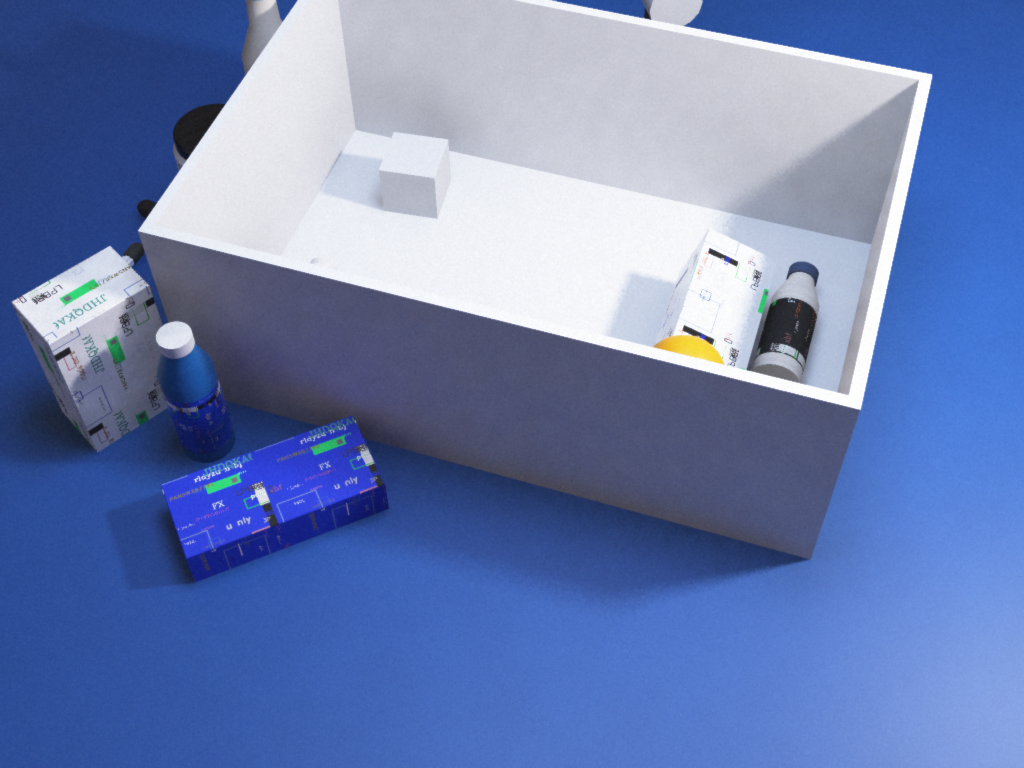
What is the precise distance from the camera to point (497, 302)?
4.405 ft

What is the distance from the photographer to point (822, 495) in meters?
1.084

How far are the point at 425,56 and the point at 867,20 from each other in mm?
580

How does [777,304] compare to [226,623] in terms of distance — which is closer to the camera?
[226,623]

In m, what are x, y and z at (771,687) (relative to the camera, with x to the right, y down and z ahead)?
(0.212, 0.248, 1.089)

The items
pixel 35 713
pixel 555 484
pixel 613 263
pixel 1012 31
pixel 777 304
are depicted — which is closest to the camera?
pixel 35 713

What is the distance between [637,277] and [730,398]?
358 mm

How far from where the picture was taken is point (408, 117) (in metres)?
1.460

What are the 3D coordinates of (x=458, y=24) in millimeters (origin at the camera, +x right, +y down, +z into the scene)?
(-54, -361, 1337)

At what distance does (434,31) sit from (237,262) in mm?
394

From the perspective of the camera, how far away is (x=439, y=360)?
1111 mm

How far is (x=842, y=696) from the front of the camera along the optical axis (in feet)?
3.555

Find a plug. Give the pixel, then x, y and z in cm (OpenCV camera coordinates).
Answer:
(133, 253), at (-39.1, -13.5, 137.4)

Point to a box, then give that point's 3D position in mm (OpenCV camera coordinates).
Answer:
[274, 497], at (-206, 99, 1157)

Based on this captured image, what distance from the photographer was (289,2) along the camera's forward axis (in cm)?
165.1

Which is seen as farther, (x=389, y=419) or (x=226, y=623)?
(x=389, y=419)

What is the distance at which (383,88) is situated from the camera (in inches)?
56.64

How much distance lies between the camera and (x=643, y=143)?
1.380 metres

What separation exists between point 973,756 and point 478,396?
0.491 metres
